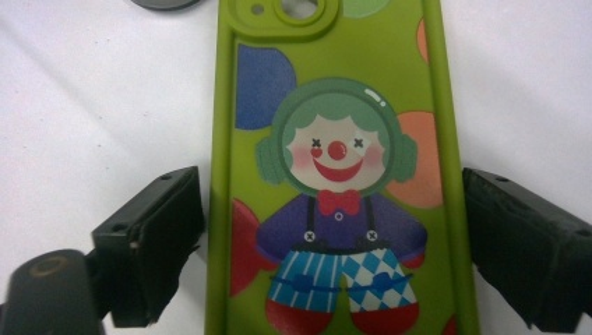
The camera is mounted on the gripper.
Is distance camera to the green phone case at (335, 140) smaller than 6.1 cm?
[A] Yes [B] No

[B]

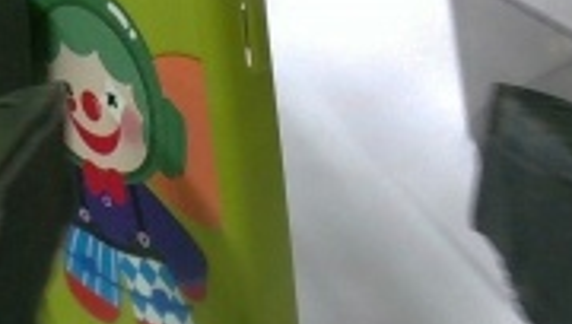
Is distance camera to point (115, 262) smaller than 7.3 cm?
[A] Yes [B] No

[B]

